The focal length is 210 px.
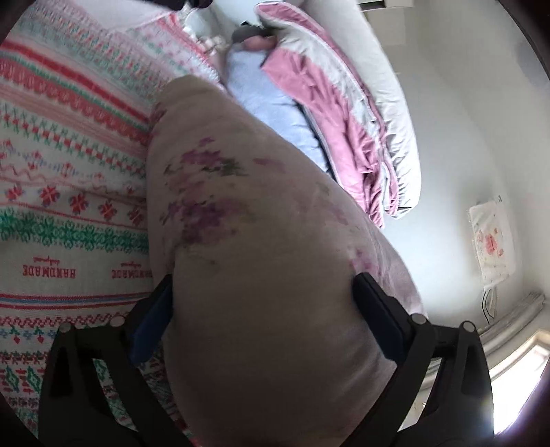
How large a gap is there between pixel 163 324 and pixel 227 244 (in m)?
0.05

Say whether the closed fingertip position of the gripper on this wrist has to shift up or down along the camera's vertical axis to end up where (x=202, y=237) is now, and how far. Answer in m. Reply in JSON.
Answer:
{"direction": "up", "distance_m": 0.025}

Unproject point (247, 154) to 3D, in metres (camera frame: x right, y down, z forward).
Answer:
(-0.012, -0.038, 0.123)

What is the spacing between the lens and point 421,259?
169.2 cm

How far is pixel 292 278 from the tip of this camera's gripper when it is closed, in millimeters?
43

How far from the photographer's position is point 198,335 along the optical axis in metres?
0.08

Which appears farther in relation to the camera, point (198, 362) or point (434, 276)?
point (434, 276)

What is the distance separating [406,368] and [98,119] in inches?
10.06

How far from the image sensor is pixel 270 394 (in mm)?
64

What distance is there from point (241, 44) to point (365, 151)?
1.398 ft

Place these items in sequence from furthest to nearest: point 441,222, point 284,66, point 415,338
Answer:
point 441,222 → point 284,66 → point 415,338

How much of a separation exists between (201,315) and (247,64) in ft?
1.44

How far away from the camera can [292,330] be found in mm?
79

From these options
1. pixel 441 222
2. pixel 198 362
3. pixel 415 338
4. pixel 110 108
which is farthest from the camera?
pixel 441 222

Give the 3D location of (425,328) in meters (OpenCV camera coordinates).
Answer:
(0.061, 0.043, 0.056)

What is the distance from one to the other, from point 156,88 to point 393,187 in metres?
0.73

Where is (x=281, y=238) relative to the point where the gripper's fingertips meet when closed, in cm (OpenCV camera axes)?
(0.7, -2.5, -3.3)

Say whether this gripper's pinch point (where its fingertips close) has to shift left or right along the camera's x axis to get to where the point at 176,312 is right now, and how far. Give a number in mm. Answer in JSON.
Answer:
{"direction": "left", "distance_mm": 46}

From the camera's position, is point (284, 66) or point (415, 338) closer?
point (415, 338)

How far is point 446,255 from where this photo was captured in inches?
61.94

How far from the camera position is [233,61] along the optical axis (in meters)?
0.34

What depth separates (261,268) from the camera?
0.09 m

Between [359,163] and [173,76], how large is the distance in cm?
51.6

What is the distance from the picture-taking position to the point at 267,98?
41.8 centimetres

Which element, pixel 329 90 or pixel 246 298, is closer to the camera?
pixel 246 298

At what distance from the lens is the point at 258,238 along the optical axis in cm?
9.7

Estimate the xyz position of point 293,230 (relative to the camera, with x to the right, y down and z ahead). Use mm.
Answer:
(12, 6, 100)
